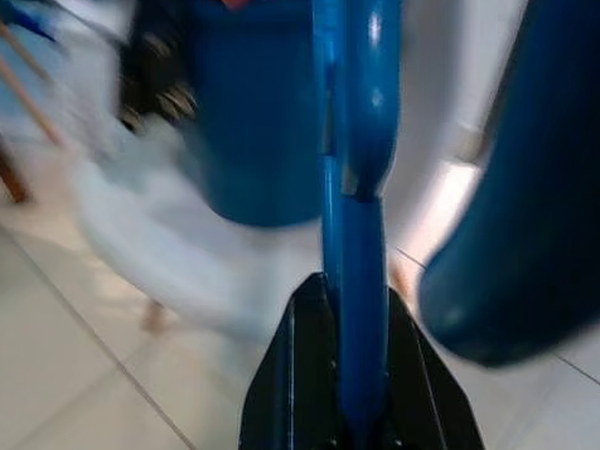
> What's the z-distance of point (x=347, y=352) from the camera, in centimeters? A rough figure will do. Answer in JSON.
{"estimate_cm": 7}
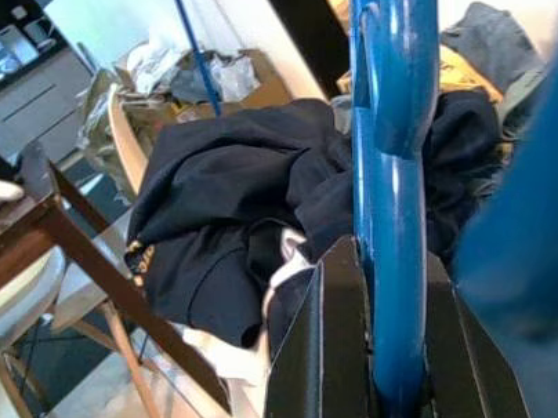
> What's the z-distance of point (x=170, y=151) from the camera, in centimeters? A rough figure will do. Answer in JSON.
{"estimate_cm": 53}
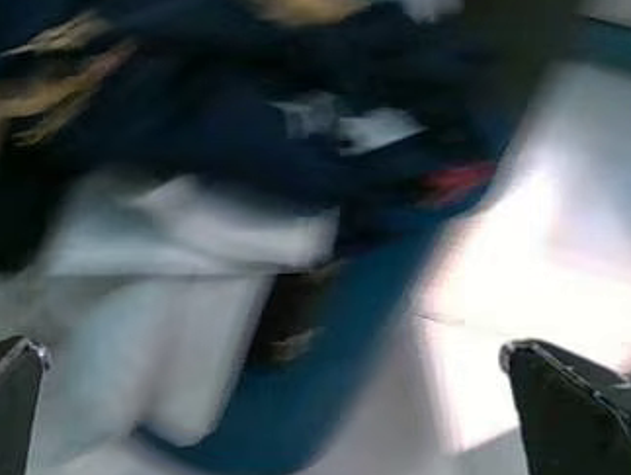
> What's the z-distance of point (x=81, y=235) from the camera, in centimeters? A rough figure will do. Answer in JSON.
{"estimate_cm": 44}
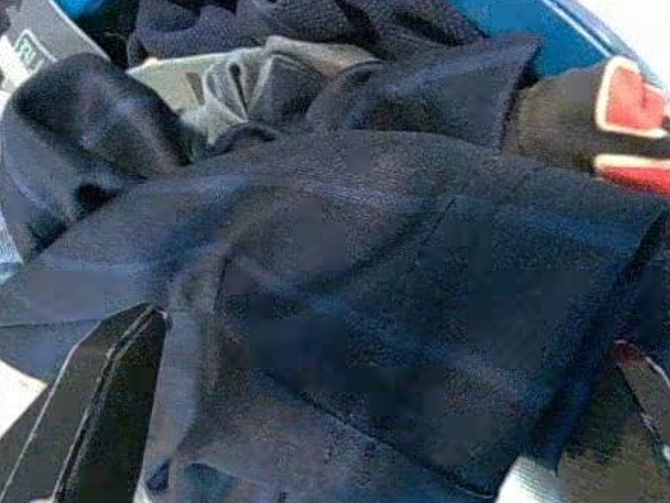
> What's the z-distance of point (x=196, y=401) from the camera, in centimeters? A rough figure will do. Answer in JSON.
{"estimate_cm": 12}
